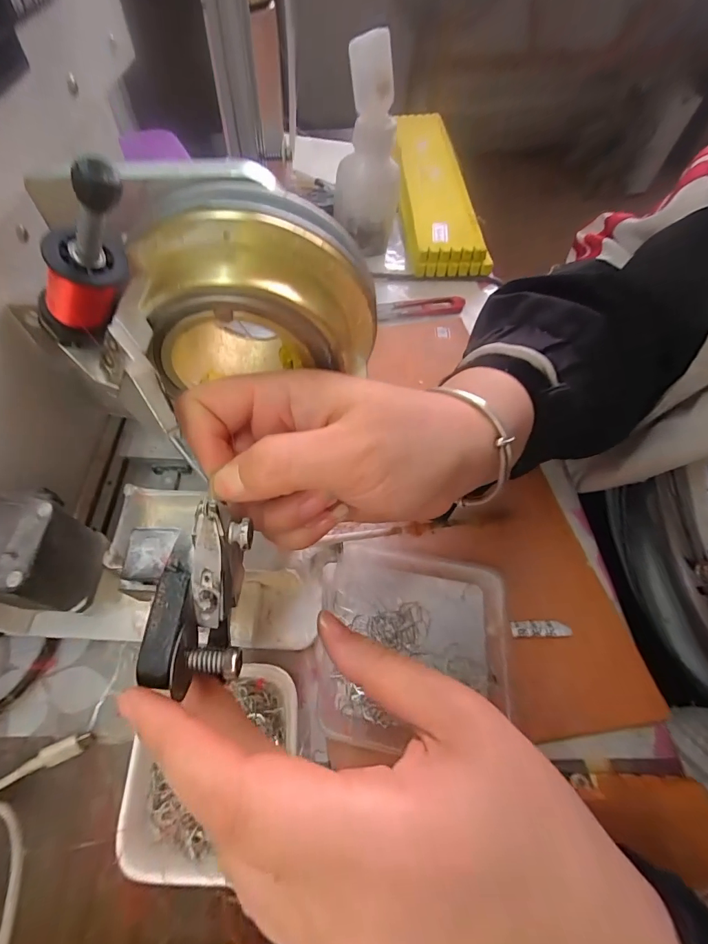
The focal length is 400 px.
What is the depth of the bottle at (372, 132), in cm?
39.6
